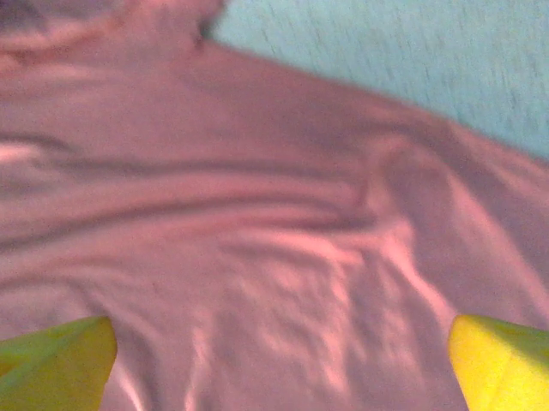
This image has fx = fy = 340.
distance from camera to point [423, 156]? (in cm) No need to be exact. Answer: About 22 centimeters.
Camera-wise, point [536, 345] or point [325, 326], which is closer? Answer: Point [536, 345].
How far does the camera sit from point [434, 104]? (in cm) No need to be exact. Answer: About 23 centimeters.
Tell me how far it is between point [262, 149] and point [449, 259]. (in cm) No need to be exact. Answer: About 14 centimeters.
